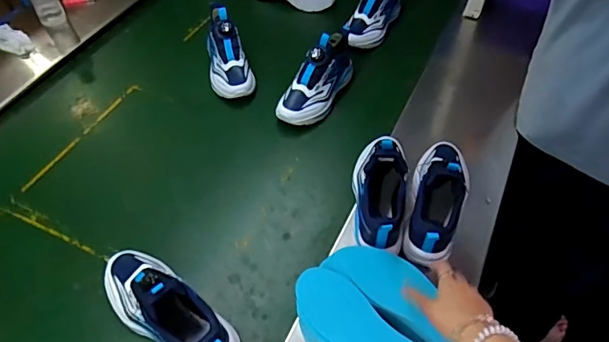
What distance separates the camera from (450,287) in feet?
1.88

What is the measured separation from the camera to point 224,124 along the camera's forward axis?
0.97m

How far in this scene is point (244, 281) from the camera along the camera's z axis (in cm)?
75.4

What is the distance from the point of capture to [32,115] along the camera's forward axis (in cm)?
96.9

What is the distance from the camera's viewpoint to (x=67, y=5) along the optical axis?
1.17 meters

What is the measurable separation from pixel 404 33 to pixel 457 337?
0.82 m

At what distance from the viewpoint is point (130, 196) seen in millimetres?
855

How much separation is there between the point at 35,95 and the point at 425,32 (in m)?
0.93

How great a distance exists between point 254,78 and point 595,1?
0.64m

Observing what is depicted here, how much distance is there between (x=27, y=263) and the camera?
30.26 inches

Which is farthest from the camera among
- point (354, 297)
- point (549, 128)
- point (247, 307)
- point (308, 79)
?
point (308, 79)

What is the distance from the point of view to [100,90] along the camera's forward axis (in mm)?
1036

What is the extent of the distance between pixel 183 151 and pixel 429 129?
0.68m

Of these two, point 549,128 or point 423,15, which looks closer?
point 549,128

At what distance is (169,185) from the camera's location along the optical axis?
34.20 inches

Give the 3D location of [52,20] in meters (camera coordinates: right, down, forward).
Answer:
(-0.615, -0.368, 1.099)

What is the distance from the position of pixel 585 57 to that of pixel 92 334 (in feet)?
2.90

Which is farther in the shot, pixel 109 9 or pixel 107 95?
pixel 109 9

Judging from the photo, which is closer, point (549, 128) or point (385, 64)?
point (549, 128)

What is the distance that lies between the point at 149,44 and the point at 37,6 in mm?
262

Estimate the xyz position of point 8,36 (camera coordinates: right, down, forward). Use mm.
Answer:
(-709, -322, 1076)

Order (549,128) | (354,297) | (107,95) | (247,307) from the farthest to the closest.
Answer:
(107,95) > (549,128) > (247,307) > (354,297)

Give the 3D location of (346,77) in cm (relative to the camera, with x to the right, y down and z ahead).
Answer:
(9.4, -20.8, 100.0)
